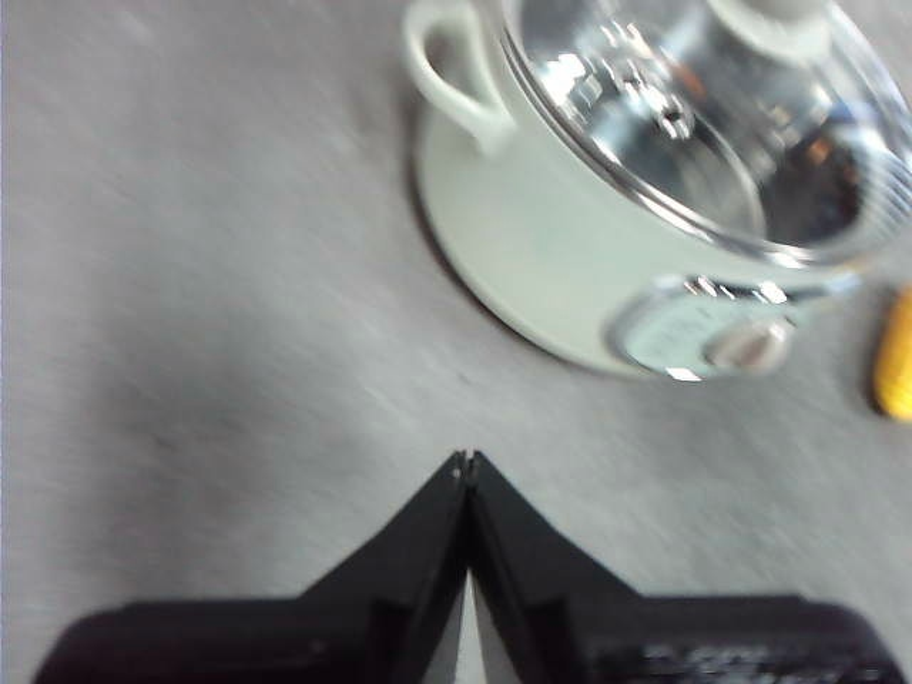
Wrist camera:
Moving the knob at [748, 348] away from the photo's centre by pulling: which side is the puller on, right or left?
right

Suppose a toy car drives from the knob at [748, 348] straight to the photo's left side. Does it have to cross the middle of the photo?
yes

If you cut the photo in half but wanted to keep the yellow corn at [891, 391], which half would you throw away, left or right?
left

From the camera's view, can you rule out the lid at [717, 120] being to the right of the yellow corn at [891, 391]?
yes

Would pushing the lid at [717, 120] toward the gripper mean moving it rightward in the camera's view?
no

